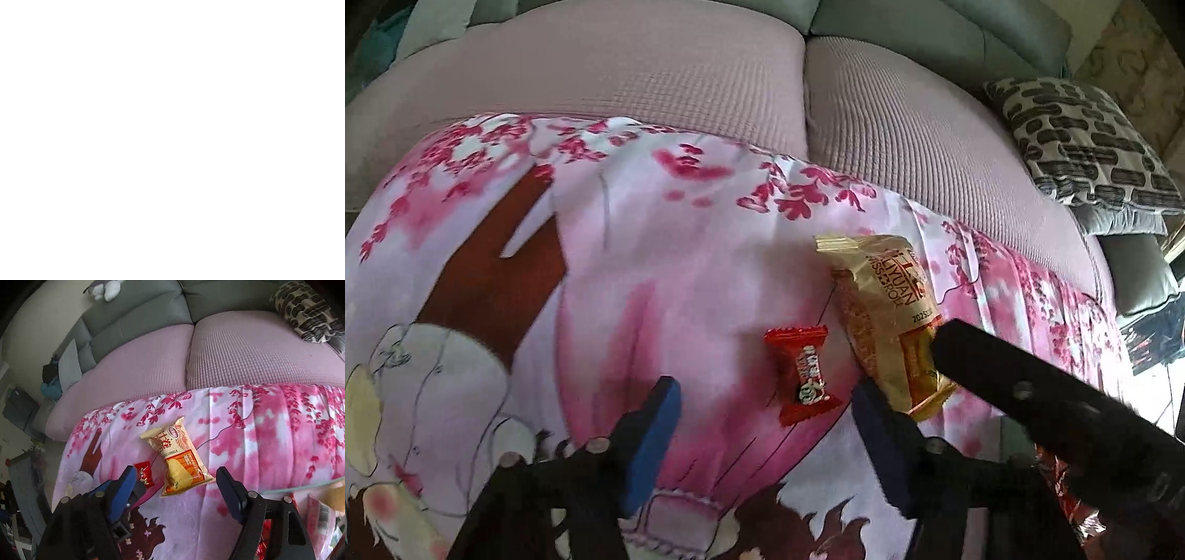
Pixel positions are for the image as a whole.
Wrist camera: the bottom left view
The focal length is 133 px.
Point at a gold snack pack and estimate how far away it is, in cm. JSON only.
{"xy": [180, 458], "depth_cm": 14.6}
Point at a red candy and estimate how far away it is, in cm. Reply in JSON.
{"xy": [144, 472], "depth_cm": 17.4}
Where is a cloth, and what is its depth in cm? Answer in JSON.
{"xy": [269, 435], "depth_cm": 13.6}
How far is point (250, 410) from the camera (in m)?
0.17
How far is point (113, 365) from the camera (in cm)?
50.0
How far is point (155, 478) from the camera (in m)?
0.17
